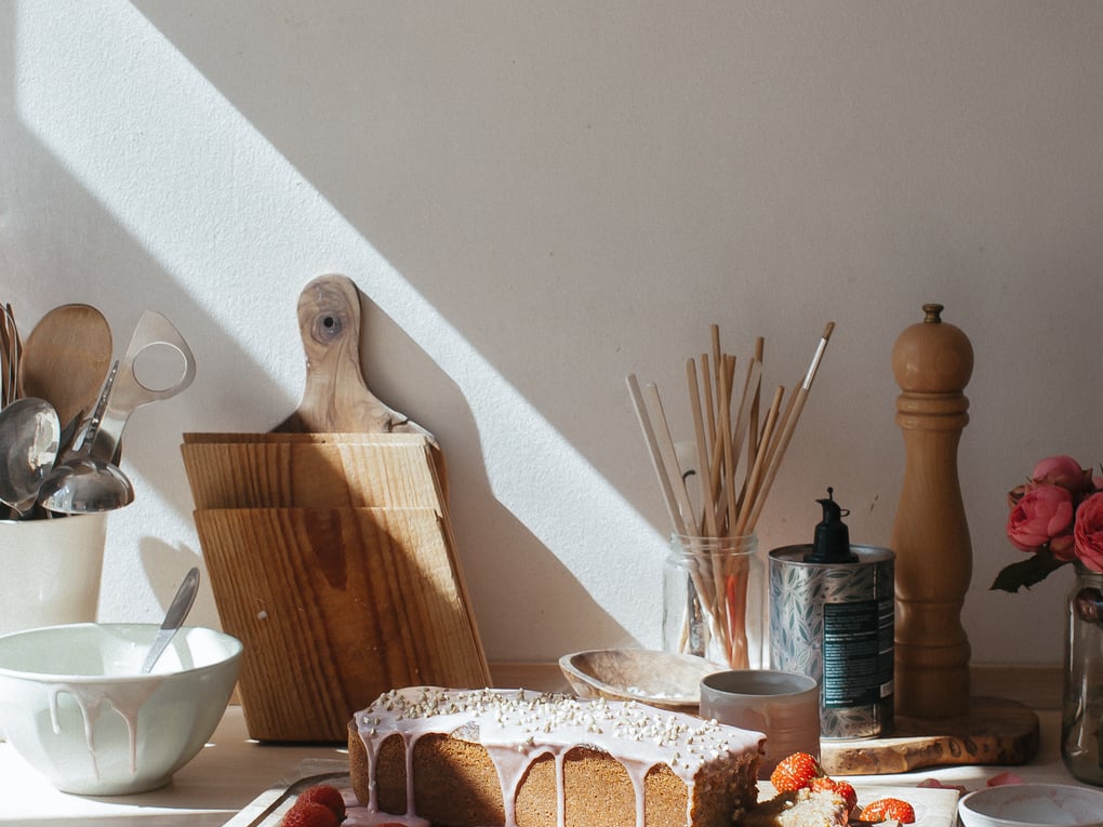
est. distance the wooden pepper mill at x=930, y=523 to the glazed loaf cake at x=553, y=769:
0.4 metres
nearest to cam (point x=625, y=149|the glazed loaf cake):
the glazed loaf cake
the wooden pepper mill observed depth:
1.9 metres
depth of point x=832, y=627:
1.8 metres
